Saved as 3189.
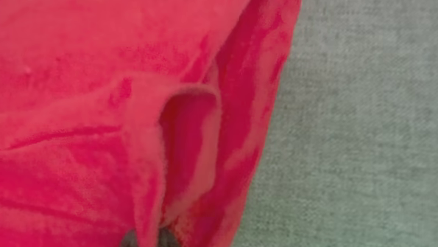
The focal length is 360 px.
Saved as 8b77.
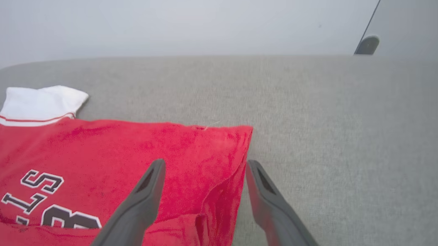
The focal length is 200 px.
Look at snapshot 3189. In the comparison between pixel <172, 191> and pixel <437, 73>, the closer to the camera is pixel <172, 191>.
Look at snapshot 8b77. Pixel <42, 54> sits 0.640 metres from the camera.
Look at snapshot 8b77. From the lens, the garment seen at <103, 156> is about 0.256 metres away.
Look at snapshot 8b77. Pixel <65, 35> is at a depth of 0.580 metres.
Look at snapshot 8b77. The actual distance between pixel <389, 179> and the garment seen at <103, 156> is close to 0.334 metres.
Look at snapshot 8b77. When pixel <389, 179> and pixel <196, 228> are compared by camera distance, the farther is pixel <389, 179>.
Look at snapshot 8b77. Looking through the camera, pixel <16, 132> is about 0.292 metres away.
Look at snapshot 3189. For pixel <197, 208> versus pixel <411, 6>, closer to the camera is pixel <197, 208>.
